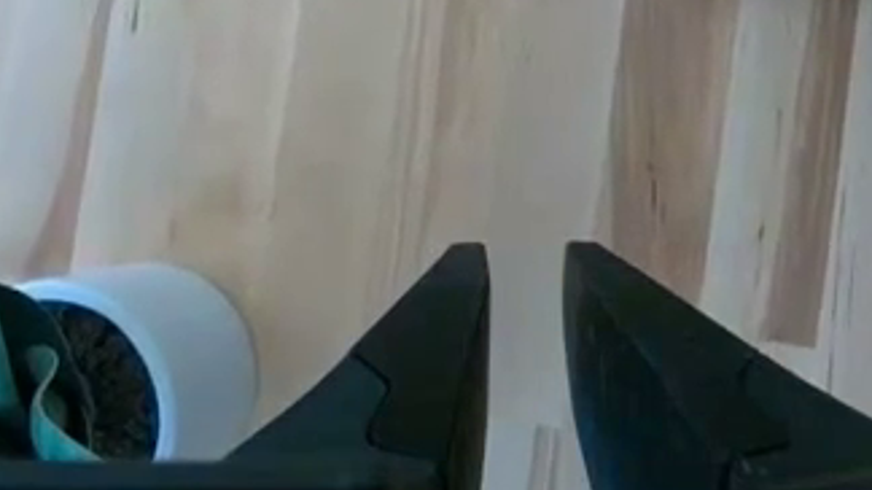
how far left right up down to get on the white potted plant located at (138, 354)
Tell me briefly.
You'd go 5 in left and 5 in down.
Along the approach vector, what's the offset from the TCP to the white potted plant located at (138, 354)? Tell me briefly.
Still 6 in.
